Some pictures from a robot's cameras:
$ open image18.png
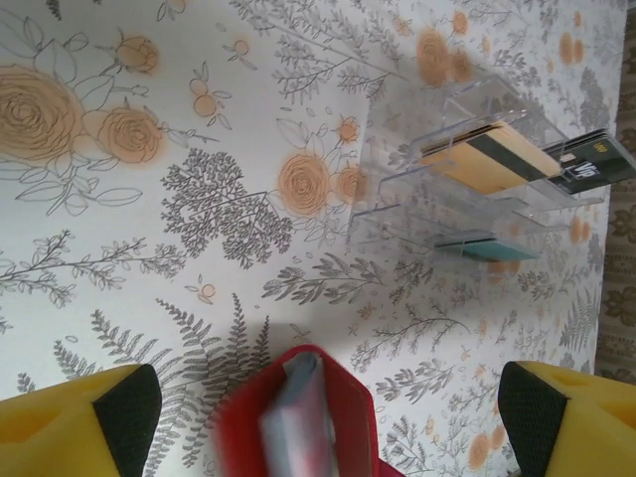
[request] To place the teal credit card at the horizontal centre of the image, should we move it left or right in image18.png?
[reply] left
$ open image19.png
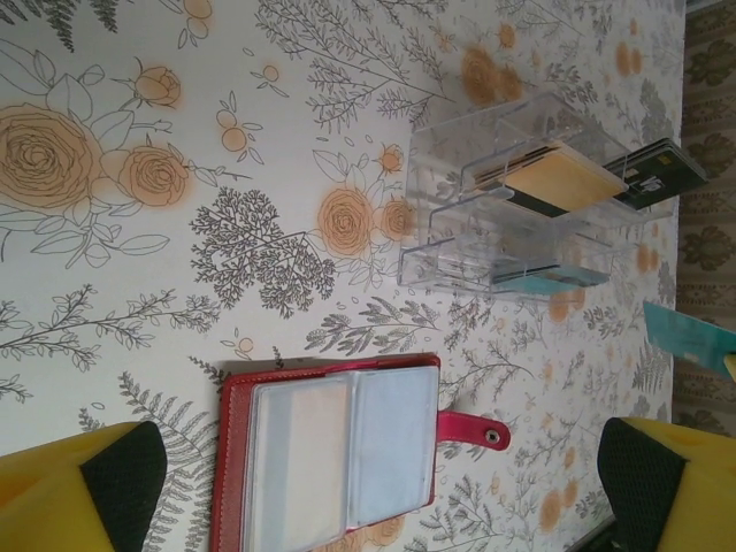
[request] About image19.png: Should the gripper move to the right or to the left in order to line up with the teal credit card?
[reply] right
